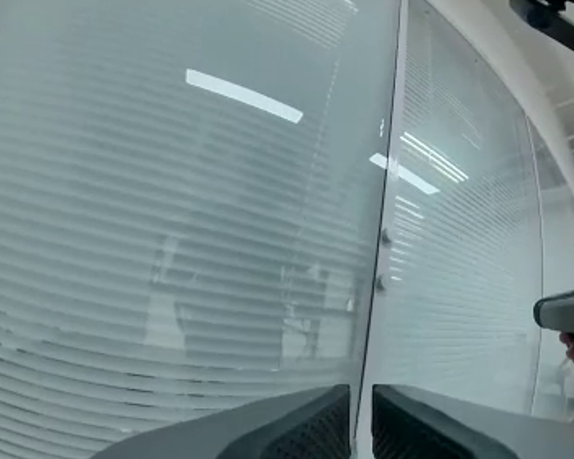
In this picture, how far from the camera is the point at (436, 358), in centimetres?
46.0 centimetres

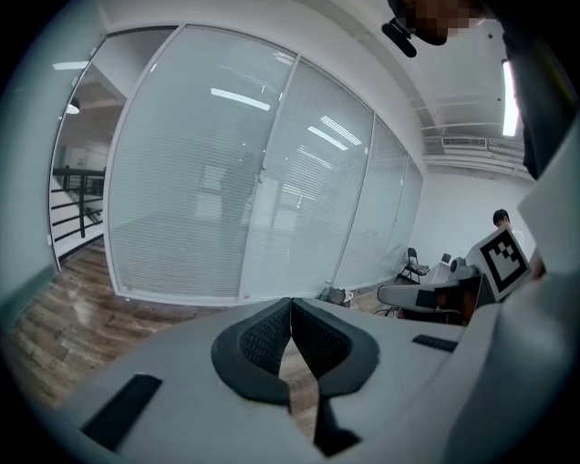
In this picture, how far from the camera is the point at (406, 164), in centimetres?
172.9 centimetres

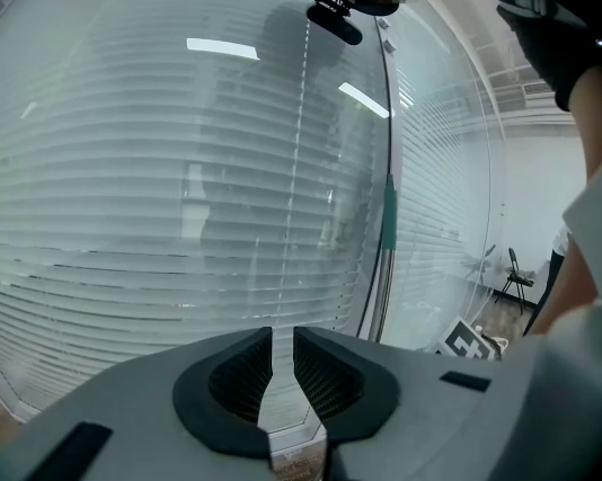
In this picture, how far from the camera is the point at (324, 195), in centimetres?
22.4 centimetres

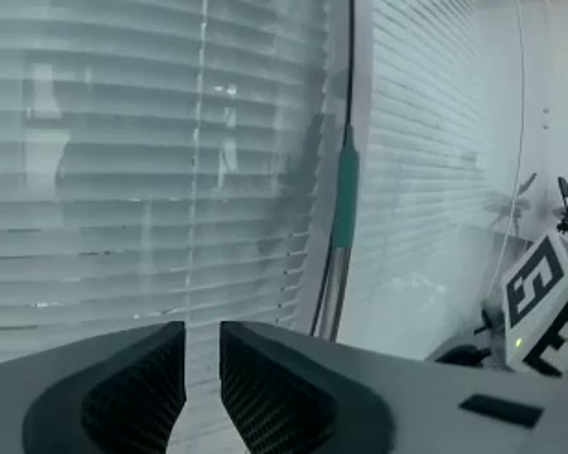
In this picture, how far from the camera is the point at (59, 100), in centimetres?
12.9 centimetres

